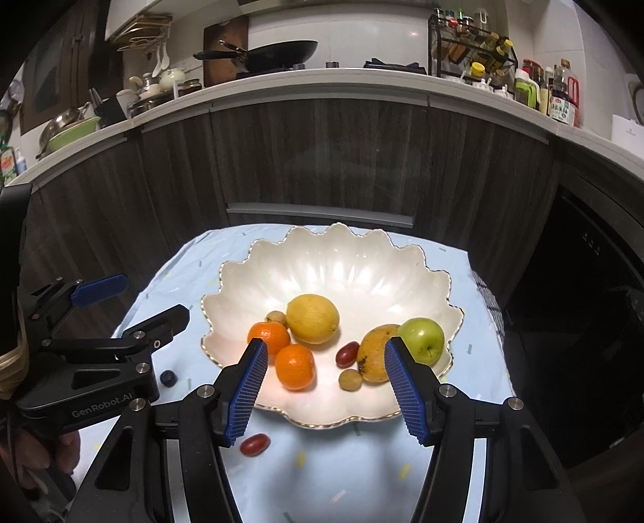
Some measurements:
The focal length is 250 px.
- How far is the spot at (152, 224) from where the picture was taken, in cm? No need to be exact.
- 82 centimeters
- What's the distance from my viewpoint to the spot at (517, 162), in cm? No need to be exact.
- 44 centimeters
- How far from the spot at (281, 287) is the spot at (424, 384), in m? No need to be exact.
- 0.28 meters
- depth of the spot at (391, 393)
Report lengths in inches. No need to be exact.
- 8 inches
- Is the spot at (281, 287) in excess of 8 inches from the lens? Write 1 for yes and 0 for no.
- 1
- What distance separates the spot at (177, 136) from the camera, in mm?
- 595 millimeters
